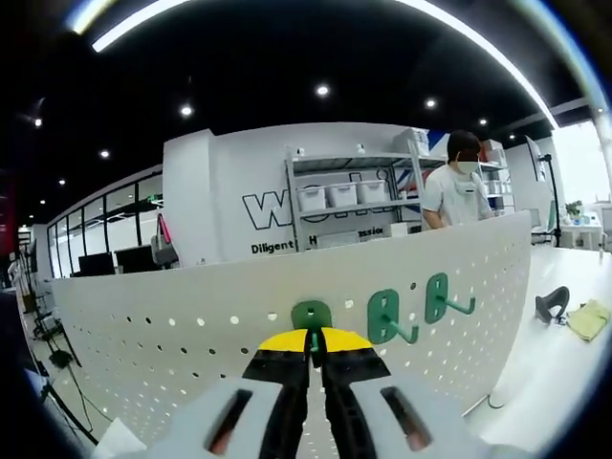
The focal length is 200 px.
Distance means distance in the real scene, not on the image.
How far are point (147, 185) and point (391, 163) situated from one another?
3.990m

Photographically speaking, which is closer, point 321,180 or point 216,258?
point 216,258

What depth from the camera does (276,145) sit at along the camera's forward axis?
8.220 ft

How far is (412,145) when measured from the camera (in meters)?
2.114

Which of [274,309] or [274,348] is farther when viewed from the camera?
[274,309]

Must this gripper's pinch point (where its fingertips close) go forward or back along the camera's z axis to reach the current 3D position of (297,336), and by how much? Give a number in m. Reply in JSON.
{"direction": "back", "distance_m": 0.028}

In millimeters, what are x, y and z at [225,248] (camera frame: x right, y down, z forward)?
(-1095, 178, 2428)

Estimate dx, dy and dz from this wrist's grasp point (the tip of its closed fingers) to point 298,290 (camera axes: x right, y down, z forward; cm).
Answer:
(-0.5, -1.6, -0.2)

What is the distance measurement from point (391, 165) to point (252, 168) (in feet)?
6.404

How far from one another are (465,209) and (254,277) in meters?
1.431

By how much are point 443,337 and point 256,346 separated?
163 millimetres

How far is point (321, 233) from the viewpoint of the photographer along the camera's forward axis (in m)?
2.565

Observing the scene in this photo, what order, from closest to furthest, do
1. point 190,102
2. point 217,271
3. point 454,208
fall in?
point 217,271, point 454,208, point 190,102

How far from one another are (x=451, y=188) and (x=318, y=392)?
1.380m

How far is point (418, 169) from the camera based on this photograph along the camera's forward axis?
2.096 m

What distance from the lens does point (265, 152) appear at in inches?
97.86

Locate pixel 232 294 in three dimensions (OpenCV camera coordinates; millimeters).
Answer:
(-49, 38, 117)

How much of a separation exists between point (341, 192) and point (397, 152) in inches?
53.04

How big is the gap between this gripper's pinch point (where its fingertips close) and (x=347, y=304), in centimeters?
2.7

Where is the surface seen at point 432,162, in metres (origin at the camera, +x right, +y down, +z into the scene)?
(1.672, -0.989, 2.279)

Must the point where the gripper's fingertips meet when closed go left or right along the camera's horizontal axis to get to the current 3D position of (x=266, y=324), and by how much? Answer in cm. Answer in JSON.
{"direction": "left", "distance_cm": 2.6}

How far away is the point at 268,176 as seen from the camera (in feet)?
8.185

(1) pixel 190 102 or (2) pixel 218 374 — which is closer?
(2) pixel 218 374

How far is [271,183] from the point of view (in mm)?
2502

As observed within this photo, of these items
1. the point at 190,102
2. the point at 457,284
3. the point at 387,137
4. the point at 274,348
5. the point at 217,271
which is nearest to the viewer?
the point at 274,348

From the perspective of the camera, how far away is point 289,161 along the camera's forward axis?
1.883 m

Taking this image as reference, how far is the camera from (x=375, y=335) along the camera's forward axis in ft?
0.426
